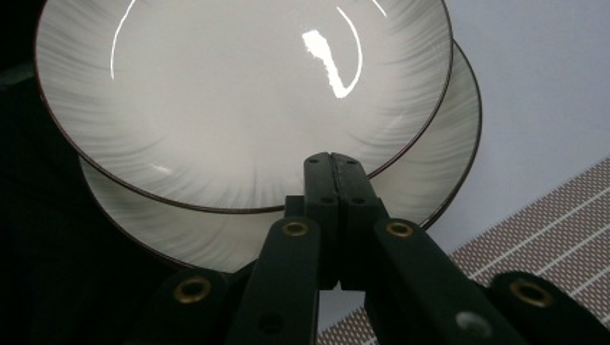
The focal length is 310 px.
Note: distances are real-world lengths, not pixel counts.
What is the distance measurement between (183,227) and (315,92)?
0.313ft

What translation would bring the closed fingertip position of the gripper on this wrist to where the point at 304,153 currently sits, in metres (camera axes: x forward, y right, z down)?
(0.039, -0.009, -0.016)

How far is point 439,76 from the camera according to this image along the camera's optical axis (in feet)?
0.447

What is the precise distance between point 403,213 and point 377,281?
5.2cm

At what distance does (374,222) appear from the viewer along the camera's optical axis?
0.076 metres

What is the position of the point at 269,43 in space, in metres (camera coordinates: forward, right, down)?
(0.177, -0.020, -0.073)

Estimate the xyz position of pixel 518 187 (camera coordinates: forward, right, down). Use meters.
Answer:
(0.156, 0.107, 0.008)

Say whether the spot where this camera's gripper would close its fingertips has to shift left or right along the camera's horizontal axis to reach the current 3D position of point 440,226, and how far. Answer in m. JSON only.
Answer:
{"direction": "right", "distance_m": 0.055}

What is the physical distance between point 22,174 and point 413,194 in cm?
27.3

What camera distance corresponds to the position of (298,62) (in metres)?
0.173

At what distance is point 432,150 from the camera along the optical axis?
0.419 ft

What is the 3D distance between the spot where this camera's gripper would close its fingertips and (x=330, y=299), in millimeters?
51

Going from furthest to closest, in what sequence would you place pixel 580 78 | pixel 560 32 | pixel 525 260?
pixel 560 32
pixel 580 78
pixel 525 260

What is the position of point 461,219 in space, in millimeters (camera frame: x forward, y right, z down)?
(149, 75, 22)

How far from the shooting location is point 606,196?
0.497 ft

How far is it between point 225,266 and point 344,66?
0.121 metres

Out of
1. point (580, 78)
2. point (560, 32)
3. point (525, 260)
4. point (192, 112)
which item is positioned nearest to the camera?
point (525, 260)

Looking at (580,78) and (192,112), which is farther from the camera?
(580,78)

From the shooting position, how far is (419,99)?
0.462ft

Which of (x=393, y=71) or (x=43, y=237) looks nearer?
(x=393, y=71)

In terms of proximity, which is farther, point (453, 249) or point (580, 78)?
point (580, 78)

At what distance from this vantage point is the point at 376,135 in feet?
0.478

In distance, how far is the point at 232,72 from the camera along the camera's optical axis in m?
0.172

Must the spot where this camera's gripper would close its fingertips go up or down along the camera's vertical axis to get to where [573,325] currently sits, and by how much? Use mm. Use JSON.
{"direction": "down", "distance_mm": 18}

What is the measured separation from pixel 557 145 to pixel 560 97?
38 millimetres

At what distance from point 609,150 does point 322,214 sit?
180 millimetres

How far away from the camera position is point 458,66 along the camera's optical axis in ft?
0.460
